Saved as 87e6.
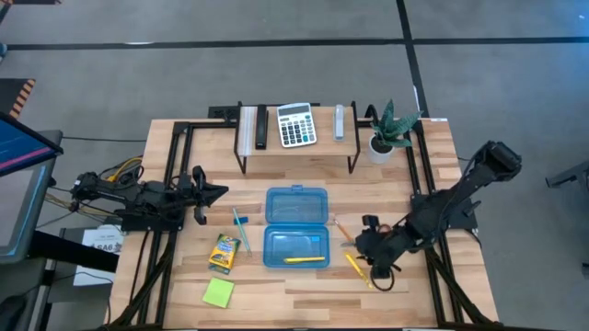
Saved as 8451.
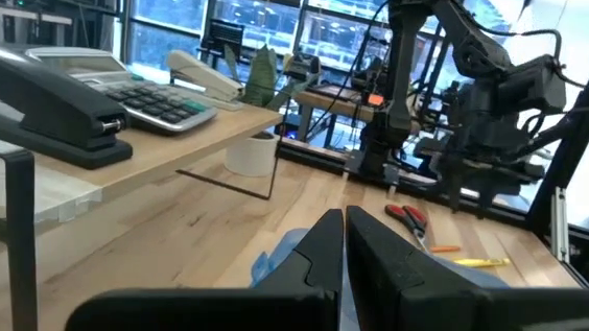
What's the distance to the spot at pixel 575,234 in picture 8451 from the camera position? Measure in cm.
Roughly 67.8 cm.
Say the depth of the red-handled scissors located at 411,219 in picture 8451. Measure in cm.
Roughly 59.7 cm.
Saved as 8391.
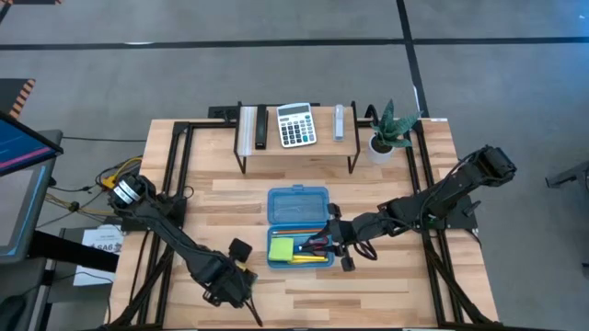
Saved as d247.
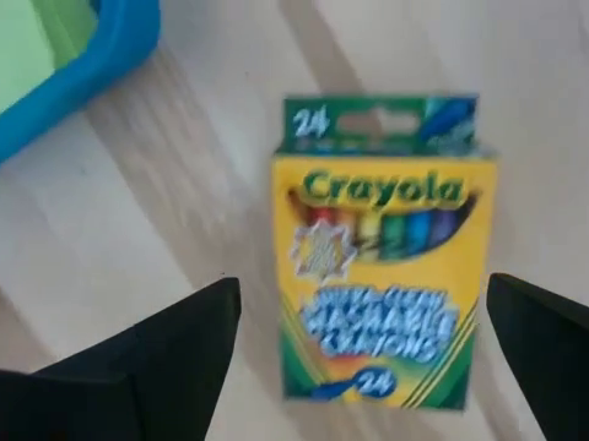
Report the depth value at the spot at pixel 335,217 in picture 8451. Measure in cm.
Roughly 9.6 cm.
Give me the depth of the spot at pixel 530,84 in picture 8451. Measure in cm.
Roughly 43.7 cm.
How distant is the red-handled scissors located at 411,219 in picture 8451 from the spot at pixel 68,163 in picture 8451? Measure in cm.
Roughly 52.7 cm.
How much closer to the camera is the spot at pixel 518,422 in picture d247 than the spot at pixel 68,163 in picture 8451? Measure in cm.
5.0 cm.
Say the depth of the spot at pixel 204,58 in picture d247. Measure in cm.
Roughly 15.2 cm.
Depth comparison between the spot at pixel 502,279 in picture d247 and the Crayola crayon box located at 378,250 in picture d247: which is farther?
The Crayola crayon box located at 378,250 in picture d247.
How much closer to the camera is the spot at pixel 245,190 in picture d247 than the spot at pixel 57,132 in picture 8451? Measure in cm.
5.8 cm.
